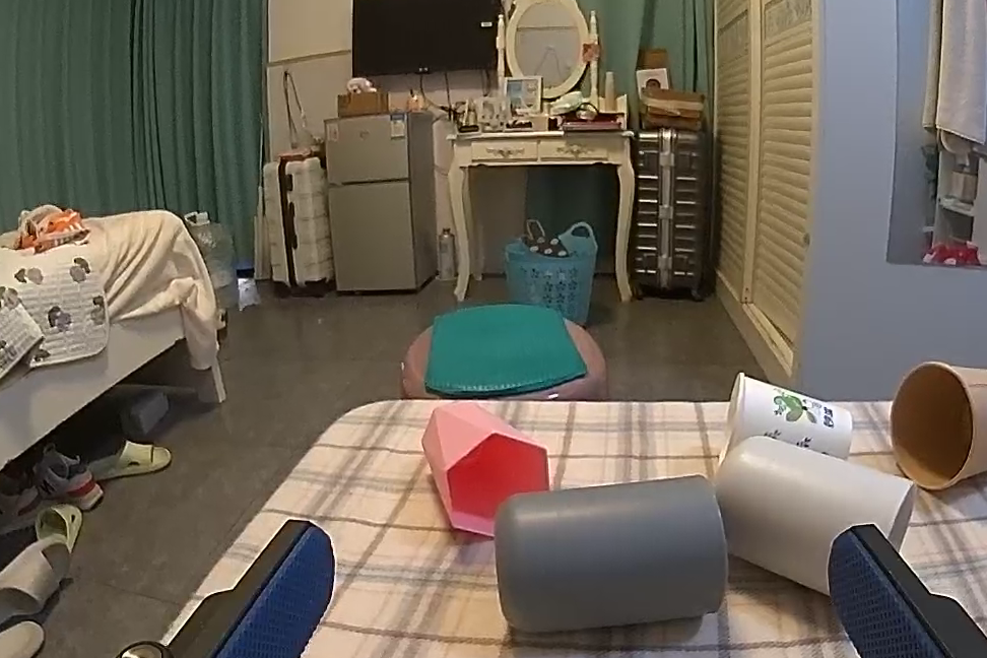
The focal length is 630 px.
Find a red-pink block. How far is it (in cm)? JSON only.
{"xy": [480, 462], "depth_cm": 34.2}
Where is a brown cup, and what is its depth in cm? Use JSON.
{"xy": [943, 411], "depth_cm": 40.5}
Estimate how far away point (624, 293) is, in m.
2.596
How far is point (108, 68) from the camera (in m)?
2.434
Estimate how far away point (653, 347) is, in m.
2.112
